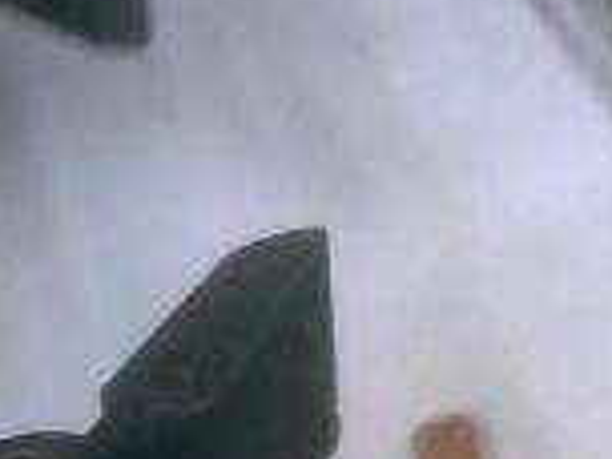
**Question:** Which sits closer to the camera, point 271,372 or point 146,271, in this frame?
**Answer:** Of point 271,372 and point 146,271, the camera is closer to point 271,372.

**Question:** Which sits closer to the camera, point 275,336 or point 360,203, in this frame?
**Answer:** Of point 275,336 and point 360,203, the camera is closer to point 275,336.

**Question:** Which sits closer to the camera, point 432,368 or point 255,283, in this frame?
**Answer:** Of point 432,368 and point 255,283, the camera is closer to point 255,283.

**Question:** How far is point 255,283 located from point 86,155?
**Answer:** Point 86,155 lies at a distance from point 255,283 of about 25.0 centimeters.

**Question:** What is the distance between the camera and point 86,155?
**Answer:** From the viewpoint of this photo, point 86,155 is 32.7 centimeters away.

